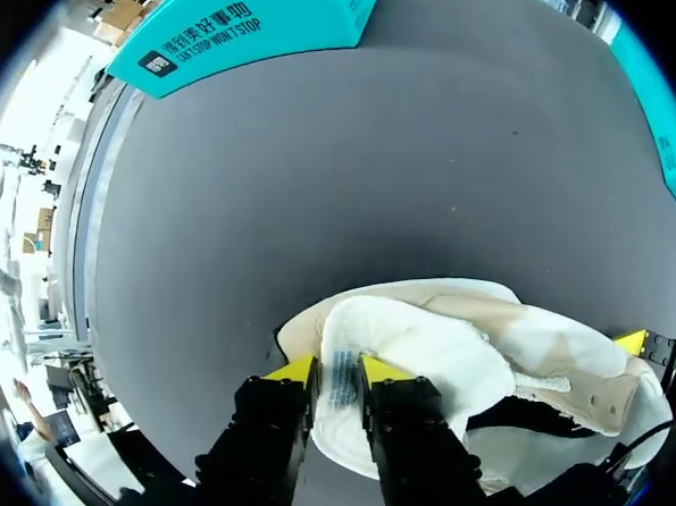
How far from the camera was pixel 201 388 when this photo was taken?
19.9cm

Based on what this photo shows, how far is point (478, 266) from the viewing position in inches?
5.36

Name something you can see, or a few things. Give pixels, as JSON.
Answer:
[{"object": "white tongue", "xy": [433, 360]}]

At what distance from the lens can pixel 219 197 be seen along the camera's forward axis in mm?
198

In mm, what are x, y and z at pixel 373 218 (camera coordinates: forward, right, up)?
(158, 23, 23)

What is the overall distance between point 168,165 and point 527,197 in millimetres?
366

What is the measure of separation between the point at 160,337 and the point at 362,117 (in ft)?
1.043

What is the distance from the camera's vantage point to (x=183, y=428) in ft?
0.699

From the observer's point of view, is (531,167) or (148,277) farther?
(148,277)

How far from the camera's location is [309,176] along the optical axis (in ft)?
0.566

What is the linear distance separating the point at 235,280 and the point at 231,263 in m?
0.015

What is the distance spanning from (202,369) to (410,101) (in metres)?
0.310

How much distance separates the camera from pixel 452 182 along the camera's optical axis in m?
0.143

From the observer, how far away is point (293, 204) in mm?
175

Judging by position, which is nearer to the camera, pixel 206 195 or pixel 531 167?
pixel 531 167

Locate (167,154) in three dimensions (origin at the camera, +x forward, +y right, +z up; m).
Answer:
(0.235, -0.220, 0.131)

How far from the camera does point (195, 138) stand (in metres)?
0.218

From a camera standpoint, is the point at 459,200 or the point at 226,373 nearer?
the point at 459,200
